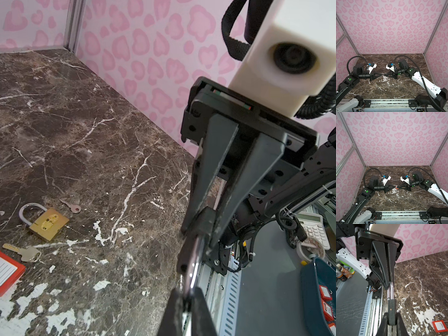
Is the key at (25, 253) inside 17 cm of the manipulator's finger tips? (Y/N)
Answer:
N.
